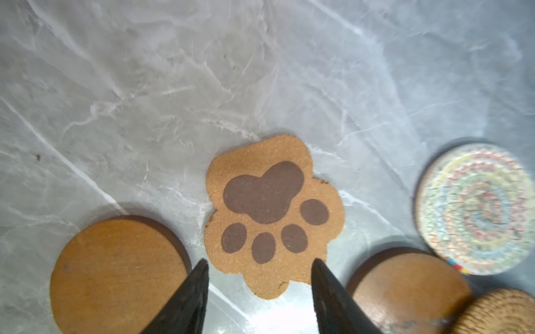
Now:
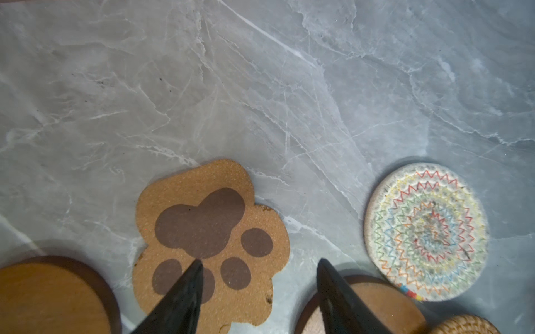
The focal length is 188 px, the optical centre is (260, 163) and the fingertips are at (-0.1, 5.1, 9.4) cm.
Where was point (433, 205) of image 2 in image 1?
[487, 185]
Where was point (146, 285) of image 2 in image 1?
[216, 244]
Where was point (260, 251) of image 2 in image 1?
[317, 220]
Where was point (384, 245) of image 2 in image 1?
[434, 221]
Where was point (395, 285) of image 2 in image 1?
[442, 258]
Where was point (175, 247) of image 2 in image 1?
[241, 213]
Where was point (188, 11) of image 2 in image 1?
out of view
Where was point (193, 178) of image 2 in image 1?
[257, 151]
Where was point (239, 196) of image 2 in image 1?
[299, 170]
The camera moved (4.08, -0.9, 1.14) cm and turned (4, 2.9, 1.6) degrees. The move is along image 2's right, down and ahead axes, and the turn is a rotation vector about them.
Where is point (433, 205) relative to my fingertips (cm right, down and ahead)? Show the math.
Same point in image 1: (487, 185)
Lens distortion: small
Without the rotation = (487, 185) rotated by (-4, -2.9, -1.6) degrees = (467, 191)
Parallax in x = 467 - 433 = 34 px
Pixels from centre = 467 - 260 = 207 px
Depth = (focal length * move right - pixels from centre * move ahead) / parallax = (188 * 4.08 - 207 * 1.14) / 34 = (767.04 - 235.98) / 34 = 531.06 / 34 = 15.6 cm
Right of the camera ≈ 14.4 cm
Down from the camera ≈ 3.3 cm
From the fingertips = (right, down, depth) - fingertips = (14.4, 3.3, 15.6) - (-0.1, 5.1, 9.4) = (14.5, -1.8, 6.2) cm
Between the fingers? no
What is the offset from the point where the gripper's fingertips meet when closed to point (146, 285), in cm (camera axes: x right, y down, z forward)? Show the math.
Same point in image 1: (216, 244)
Lens distortion: small
Without the rotation = (216, 244) rotated by (-4, -2.9, -1.6) degrees = (207, 263)
Parallax in x = 207 - 146 = 61 px
Pixels from centre = 207 - 260 = -53 px
Depth = (focal length * move right - pixels from centre * move ahead) / parallax = (188 * 4.08 - (-53) * 1.14) / 61 = (767.04 - (-60.42)) / 61 = 827.46 / 61 = 13.6 cm
Right of the camera ≈ -8.2 cm
Down from the camera ≈ 8.3 cm
From the fingertips = (right, down, depth) - fingertips = (-8.2, 8.3, 13.6) - (-0.1, 5.1, 9.4) = (-8.1, 3.2, 4.2) cm
Between the fingers? no
